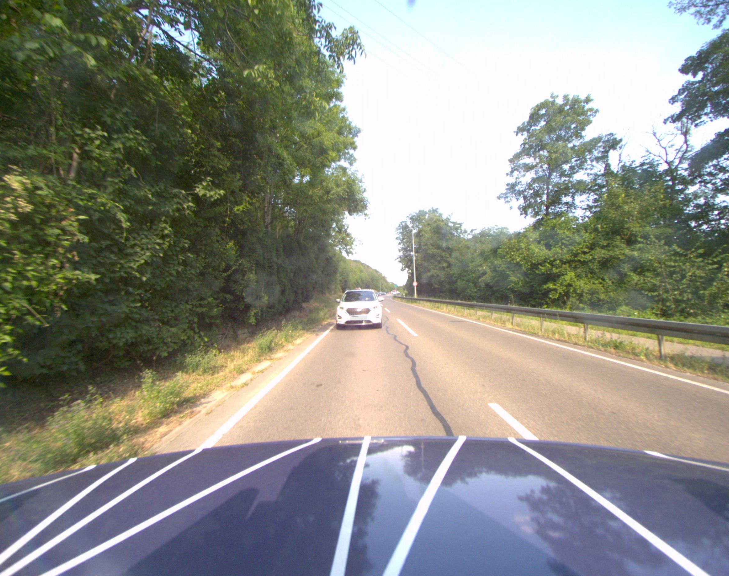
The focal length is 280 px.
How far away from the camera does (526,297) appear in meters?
18.7

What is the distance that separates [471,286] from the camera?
29495 millimetres

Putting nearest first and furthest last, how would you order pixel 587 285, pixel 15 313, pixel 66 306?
pixel 15 313 → pixel 66 306 → pixel 587 285

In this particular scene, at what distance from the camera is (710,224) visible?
1691cm

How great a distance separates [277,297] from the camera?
10633mm

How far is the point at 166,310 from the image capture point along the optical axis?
549 cm

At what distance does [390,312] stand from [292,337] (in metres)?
13.3

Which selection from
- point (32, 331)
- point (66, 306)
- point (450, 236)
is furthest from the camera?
point (450, 236)

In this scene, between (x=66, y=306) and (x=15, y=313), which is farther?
(x=66, y=306)

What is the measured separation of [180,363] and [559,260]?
682 inches

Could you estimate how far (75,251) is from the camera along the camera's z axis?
11.8 ft

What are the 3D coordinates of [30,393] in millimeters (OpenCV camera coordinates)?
(-4319, 1359, 3638)

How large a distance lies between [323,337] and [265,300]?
2567 mm

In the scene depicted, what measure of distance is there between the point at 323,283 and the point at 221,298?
3168 centimetres

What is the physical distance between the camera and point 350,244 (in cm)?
3708

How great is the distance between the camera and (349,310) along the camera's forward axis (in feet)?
36.5

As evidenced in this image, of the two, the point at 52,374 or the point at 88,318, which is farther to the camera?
the point at 88,318

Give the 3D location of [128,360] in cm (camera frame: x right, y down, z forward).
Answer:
(-388, 121, 464)

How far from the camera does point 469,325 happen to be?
41.8 feet

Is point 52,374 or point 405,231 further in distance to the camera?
point 405,231

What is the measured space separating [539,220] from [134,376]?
1053 inches

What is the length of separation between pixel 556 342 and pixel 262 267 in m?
9.02

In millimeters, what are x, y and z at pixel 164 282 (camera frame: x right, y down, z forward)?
(-3635, -90, 5147)
